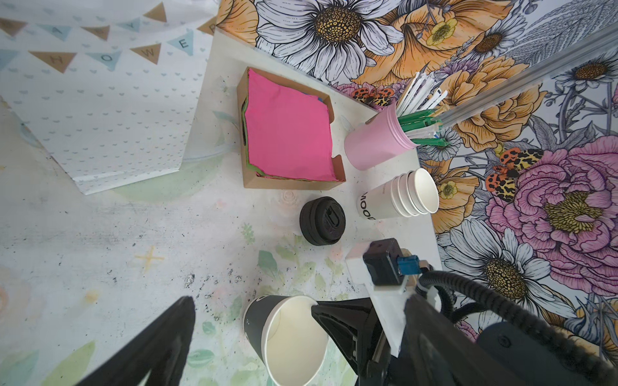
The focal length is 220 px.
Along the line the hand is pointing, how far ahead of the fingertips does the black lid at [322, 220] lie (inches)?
Approx. 11.0 inches.
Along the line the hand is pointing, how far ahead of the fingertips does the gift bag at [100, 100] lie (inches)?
Approx. 4.0 inches.
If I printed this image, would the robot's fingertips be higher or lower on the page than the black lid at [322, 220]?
In the image, the robot's fingertips appear lower than the black lid at [322, 220].
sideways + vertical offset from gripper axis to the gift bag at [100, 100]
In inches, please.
To center the gift bag at [100, 100] on the tool axis, the gripper moves 5.7 inches to the left and 2.8 inches up.
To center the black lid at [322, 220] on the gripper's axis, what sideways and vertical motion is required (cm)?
Move the gripper 3.9 centimeters to the right and 15.2 centimeters down.
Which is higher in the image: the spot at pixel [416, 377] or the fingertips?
In the image, the fingertips appear higher than the spot at pixel [416, 377].
